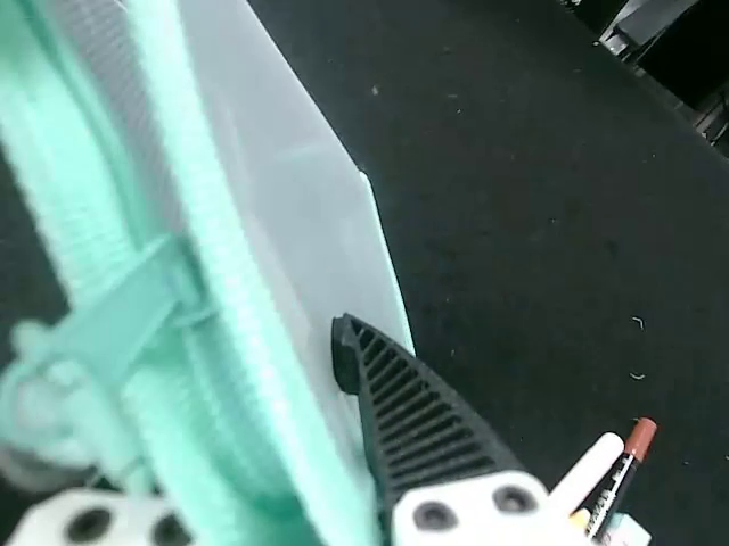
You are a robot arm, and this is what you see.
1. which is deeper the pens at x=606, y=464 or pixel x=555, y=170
Pixel x=555, y=170
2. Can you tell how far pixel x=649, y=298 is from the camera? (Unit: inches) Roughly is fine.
12 inches
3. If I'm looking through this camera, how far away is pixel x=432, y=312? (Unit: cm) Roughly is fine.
29 centimetres
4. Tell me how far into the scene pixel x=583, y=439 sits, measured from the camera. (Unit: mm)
273 millimetres
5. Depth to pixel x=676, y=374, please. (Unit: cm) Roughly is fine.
30 centimetres
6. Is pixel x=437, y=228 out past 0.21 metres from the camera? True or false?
True
